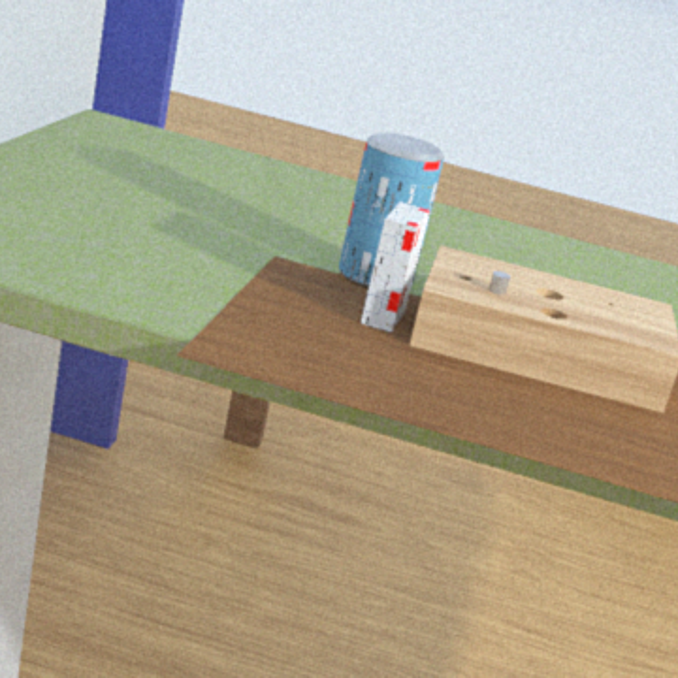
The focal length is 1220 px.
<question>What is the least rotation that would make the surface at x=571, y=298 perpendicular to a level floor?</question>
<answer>89°</answer>
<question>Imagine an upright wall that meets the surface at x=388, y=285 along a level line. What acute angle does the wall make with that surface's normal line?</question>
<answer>90°</answer>
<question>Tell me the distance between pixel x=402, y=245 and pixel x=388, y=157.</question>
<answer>9.7 centimeters</answer>
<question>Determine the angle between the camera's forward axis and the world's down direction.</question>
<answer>68°</answer>
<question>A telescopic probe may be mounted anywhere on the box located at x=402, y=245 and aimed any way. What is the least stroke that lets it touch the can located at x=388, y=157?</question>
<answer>2.5 centimeters</answer>
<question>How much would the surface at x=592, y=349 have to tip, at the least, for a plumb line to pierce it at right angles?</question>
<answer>90°</answer>
